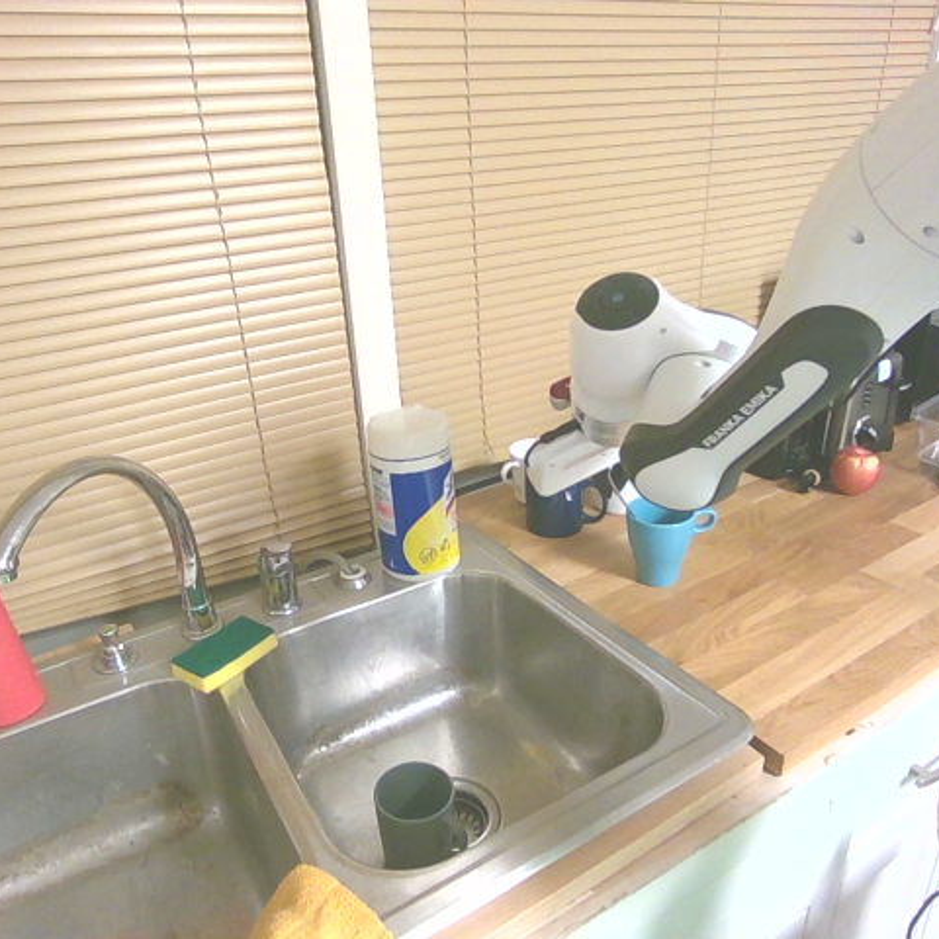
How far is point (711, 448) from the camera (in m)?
0.598
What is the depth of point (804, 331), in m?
0.494
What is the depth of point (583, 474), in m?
0.855
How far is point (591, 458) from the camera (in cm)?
83.5
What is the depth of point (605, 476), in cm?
89.7
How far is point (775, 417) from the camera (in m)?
0.551
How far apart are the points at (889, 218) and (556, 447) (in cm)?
40.3
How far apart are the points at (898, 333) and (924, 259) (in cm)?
5.3
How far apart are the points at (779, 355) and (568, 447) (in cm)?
31.0
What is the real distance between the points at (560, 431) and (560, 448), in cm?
2.0
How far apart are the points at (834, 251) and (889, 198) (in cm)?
4.0
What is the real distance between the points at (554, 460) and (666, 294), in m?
0.212
